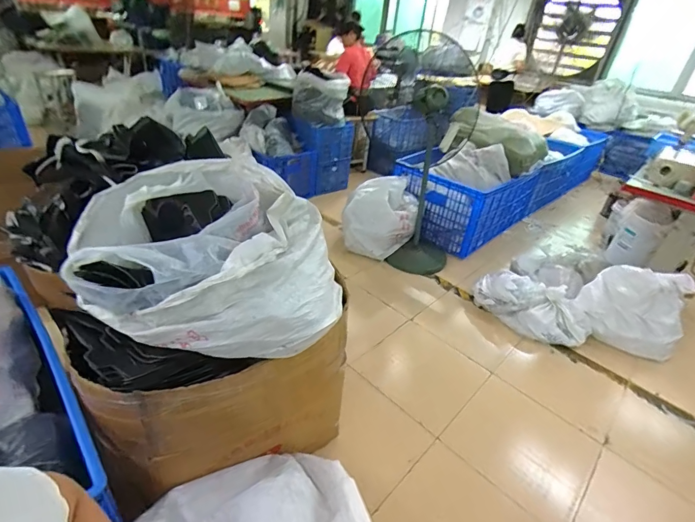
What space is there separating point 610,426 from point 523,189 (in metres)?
1.627

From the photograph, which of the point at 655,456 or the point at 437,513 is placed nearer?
the point at 437,513

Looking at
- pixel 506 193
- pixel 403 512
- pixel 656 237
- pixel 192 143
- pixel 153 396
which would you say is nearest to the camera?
pixel 153 396

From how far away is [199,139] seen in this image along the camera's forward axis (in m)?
1.418

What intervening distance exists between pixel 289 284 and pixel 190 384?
1.046 feet

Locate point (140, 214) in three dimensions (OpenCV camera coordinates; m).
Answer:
(-0.530, -0.118, 0.962)

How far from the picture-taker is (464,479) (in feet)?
4.404

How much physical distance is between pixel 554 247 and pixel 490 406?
4.620 ft

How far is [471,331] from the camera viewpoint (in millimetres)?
2049

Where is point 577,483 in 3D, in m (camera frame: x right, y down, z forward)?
(0.829, 0.804, 1.357)

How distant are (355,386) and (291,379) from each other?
0.626m

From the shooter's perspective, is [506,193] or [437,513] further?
[506,193]

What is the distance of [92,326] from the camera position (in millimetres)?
887

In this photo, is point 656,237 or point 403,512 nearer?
point 403,512

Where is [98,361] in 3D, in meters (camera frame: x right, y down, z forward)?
(-0.582, 0.235, 0.877)

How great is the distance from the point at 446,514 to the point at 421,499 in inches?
3.47

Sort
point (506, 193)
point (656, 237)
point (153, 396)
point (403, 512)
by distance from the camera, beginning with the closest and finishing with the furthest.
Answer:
point (153, 396) < point (403, 512) < point (656, 237) < point (506, 193)

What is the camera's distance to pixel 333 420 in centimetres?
136.2

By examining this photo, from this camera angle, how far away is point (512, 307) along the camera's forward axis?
78.70 inches

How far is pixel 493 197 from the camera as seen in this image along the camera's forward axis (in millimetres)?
2408

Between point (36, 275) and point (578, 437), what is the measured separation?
206.8 centimetres

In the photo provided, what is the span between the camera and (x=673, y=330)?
1779 millimetres

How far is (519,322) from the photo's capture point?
1.961 m
